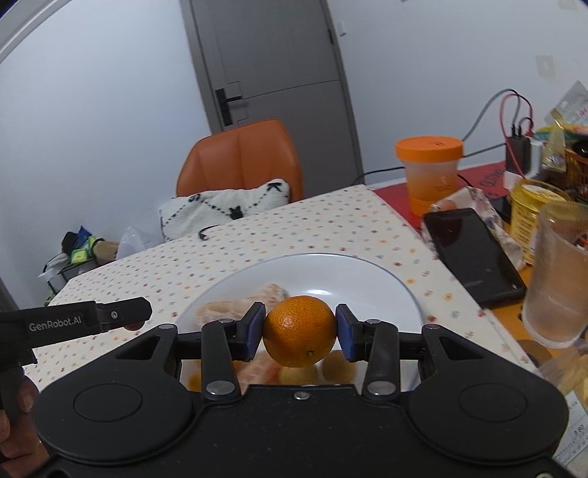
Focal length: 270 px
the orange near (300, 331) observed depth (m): 0.118
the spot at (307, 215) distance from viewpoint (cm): 46.5
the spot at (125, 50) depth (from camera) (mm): 1130
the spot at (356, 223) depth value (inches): 15.9
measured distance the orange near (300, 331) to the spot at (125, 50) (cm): 195.9
